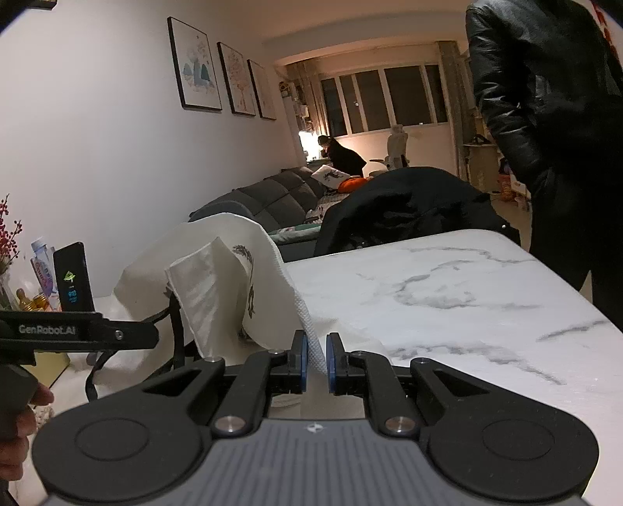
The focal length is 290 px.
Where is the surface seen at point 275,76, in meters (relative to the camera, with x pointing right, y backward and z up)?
(-0.504, -3.178, 2.548)

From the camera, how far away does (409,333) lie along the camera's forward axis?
295 millimetres

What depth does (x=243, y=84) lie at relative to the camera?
220.6 cm

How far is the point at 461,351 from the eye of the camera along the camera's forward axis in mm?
248

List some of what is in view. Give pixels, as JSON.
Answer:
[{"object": "bag", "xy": [218, 280]}]

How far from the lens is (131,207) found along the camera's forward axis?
40.01 inches

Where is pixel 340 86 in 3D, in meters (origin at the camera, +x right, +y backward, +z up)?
(0.458, -4.142, 3.054)

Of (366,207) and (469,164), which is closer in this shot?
(366,207)

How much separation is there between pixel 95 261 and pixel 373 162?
3841 mm

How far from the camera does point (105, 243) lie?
867mm

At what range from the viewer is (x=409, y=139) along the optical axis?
419.3 cm

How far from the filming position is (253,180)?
91.23 inches

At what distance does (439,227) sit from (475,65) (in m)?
0.50

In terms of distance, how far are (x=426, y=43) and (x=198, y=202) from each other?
4.43 metres

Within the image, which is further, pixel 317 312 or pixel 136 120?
pixel 136 120

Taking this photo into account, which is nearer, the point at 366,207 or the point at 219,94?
the point at 366,207

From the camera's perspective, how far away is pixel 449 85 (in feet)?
11.68

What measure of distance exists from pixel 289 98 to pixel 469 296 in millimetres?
3977
